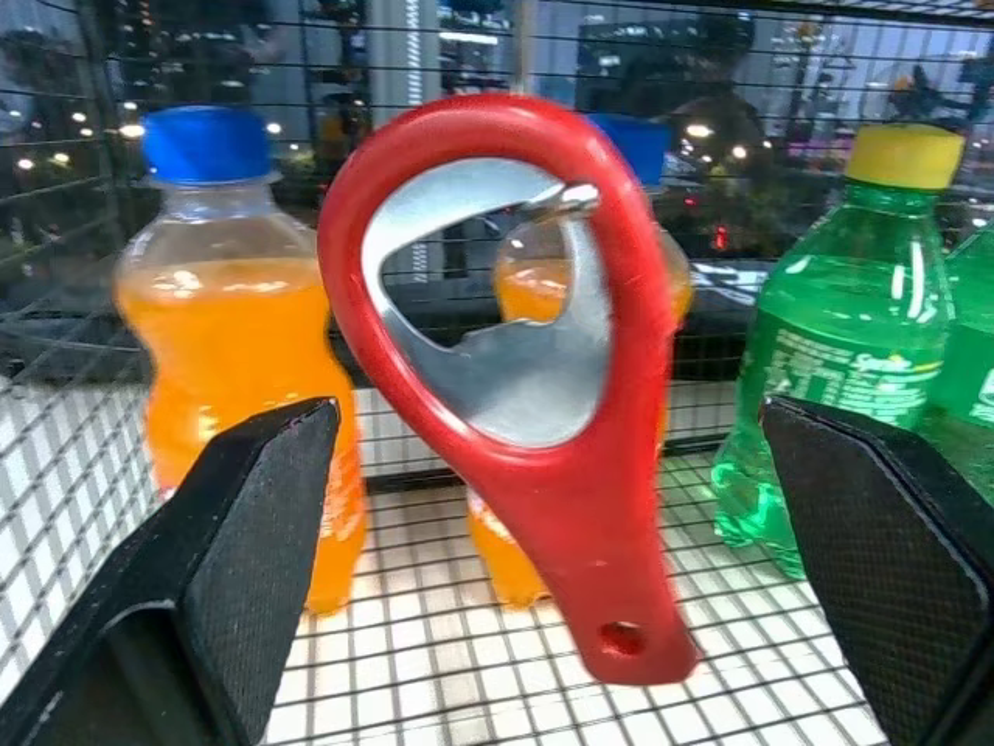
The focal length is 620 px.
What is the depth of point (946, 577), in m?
0.062
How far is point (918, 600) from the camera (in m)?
0.065
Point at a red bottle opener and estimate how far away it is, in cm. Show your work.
Location: (539, 412)
Endpoints: (447, 462), (668, 309)
Span in the image = √((668 - 447)² + (462 - 309)²) = 269 px
Actual span ≈ 4.3 cm
Depth = focal length · actual span / span in the image = 620 · 4.3 / 269 = 9.9 cm
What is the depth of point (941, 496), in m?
0.068
